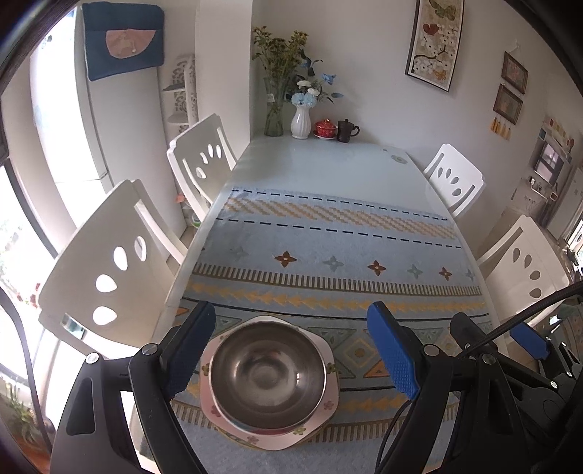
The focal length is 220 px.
I'm wondering how far the spot at (304, 206) is from the spot at (439, 319). Use mm.
437
Length of the straight line joining the spot at (332, 392) and the spot at (369, 274)? Use mm.
267
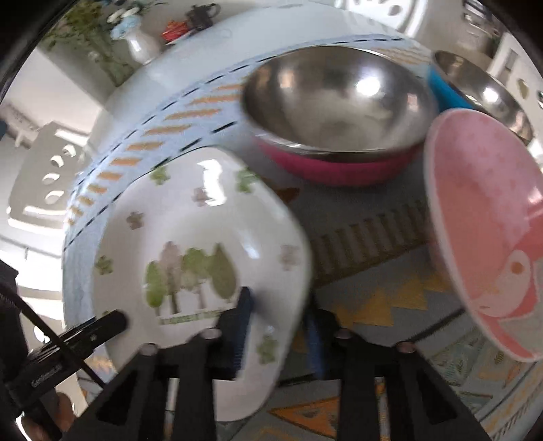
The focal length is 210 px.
I'm wondering how far the spot at (313, 395) is from the spot at (267, 325). Use mm.
63
Length of the straight line joining the spot at (343, 217) and the spot at (343, 280)? Use mm.
41
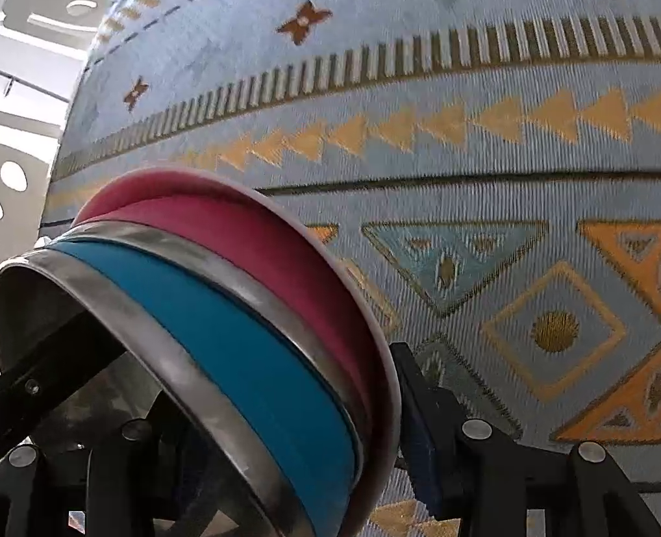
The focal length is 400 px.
I'm wondering how far the spot at (417, 400) is from the spot at (51, 215). Use mm.
473
Length of the straight line joining the spot at (548, 419) and the spot at (567, 246)? Use mm.
70
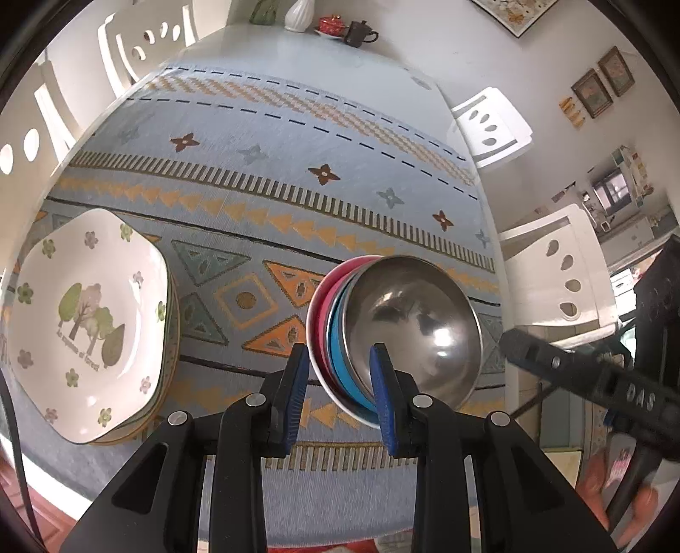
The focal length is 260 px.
I'm wondering how far the spot at (253, 305) is from the spot at (444, 376). Use mm.
175
Length of the straight line joining the spot at (530, 269) and the spot at (414, 405)? Use mm.
709
